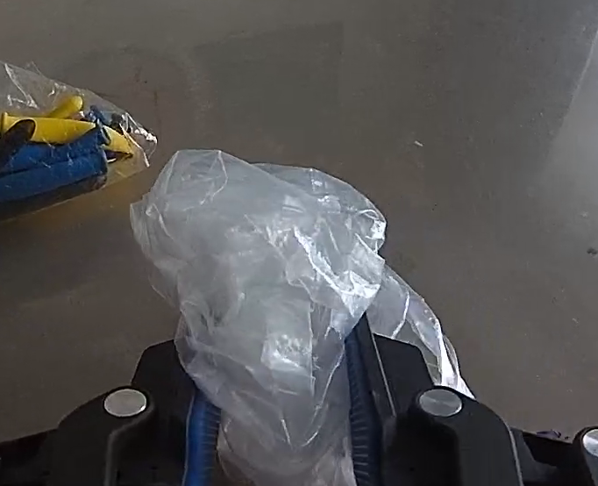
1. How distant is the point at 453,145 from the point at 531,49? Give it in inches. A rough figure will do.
4 inches
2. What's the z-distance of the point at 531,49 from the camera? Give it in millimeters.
255 millimeters
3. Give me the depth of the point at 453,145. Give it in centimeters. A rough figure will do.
20 centimeters
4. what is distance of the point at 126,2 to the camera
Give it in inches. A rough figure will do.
11 inches
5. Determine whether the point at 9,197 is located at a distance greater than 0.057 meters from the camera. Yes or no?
Yes
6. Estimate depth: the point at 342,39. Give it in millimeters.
248 millimeters
